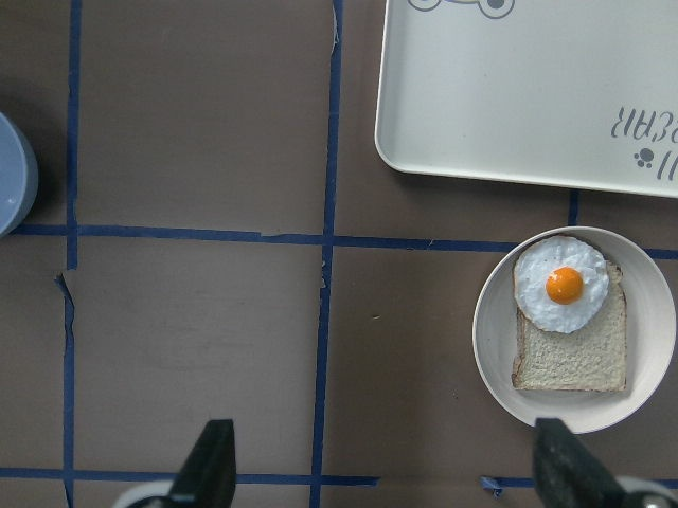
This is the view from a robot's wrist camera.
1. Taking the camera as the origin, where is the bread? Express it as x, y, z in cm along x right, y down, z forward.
(23.4, 9.9, 47.2)
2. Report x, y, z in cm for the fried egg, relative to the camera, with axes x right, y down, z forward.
(20.1, 2.2, 44.9)
